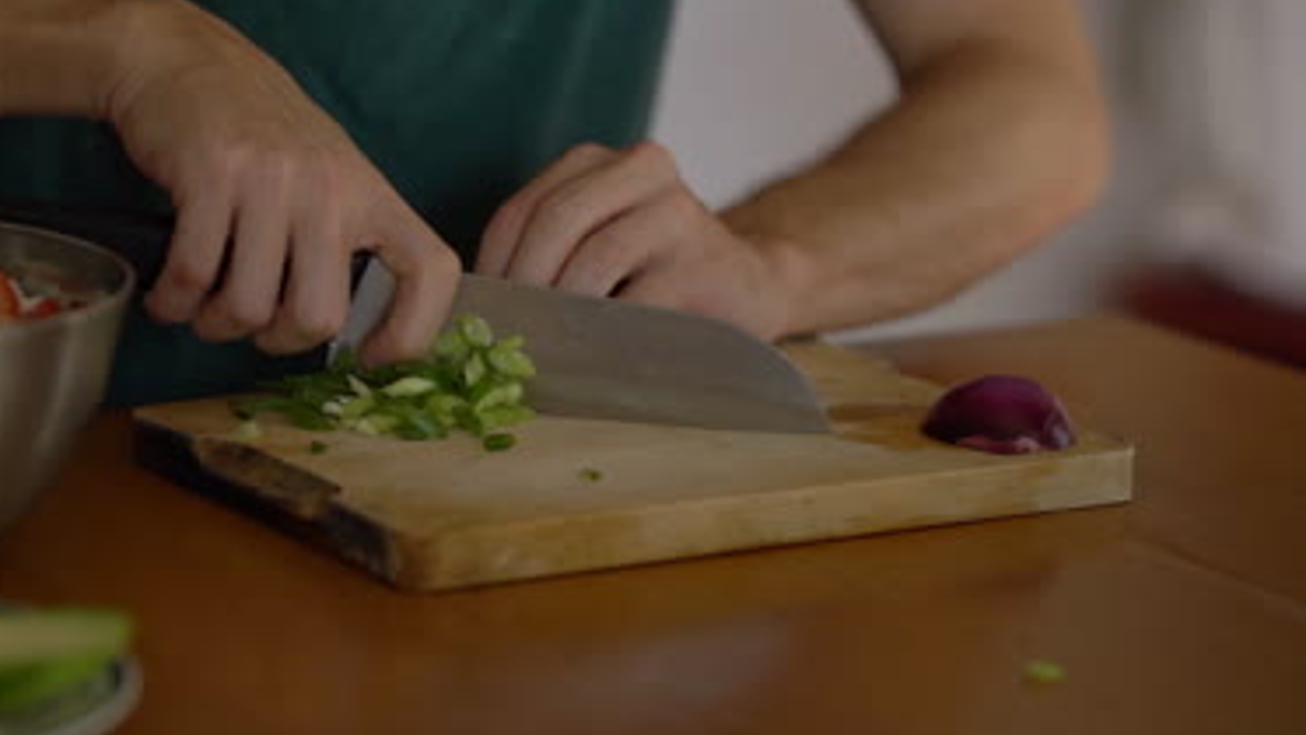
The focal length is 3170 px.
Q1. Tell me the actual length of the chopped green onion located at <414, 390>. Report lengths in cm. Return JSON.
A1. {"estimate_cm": 11.0}

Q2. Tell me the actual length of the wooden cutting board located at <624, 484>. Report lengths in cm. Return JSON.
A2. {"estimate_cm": 33.9}

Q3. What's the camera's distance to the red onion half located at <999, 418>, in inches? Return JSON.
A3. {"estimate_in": 46.1}

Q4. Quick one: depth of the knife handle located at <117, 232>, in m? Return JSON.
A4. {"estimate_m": 1.124}

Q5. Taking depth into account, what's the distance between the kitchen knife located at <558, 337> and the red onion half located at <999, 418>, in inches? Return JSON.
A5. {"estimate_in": 6.5}

